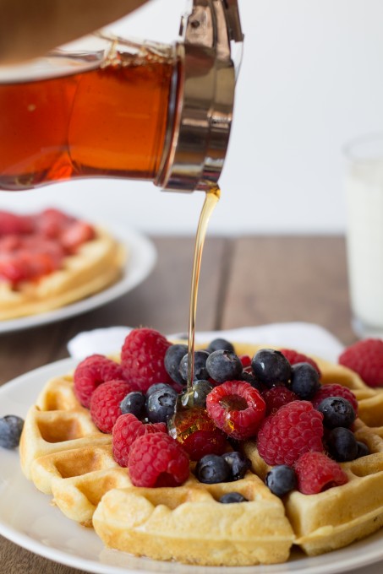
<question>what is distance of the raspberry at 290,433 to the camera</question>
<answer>0.497 meters.</answer>
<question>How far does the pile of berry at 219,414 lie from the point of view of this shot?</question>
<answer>0.504 meters.</answer>
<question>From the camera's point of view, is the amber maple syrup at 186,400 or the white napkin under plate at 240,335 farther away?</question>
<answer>The white napkin under plate.</answer>
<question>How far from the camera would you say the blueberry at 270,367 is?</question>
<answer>0.528 meters.</answer>
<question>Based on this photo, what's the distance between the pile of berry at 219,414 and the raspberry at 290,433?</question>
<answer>0.028 meters.</answer>
